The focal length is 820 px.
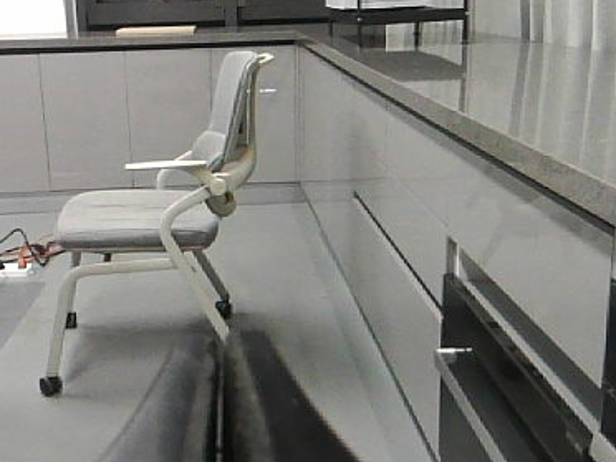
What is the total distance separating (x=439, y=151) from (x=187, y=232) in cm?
87.7

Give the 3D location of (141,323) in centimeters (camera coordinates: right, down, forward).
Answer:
(-53.6, 30.0, 262.5)

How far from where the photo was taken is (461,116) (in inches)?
51.81

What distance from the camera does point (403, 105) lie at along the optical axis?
1.720 meters

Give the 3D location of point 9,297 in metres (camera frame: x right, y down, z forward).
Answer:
(-1.057, 0.237, 2.834)

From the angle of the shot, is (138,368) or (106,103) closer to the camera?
(138,368)

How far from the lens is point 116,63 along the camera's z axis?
12.169 feet

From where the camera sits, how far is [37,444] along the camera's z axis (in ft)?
6.284

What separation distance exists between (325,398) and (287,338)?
0.397 meters

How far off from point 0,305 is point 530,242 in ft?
7.069

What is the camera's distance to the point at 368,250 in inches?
92.28

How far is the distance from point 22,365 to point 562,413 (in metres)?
1.705

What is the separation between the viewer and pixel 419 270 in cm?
172.4

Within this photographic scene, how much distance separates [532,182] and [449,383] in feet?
1.600

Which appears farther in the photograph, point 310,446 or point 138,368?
point 138,368

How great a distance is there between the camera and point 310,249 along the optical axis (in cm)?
338.0

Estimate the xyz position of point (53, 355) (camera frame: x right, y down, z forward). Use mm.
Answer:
(-675, 332, 2147)

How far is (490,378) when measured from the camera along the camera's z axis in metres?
1.350

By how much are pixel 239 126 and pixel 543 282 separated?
1223 millimetres

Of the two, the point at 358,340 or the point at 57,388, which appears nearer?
the point at 57,388

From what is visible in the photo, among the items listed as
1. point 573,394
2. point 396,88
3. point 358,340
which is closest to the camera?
point 573,394

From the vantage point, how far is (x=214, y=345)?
4.44 inches

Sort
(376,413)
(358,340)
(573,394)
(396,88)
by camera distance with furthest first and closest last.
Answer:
(358,340), (376,413), (396,88), (573,394)
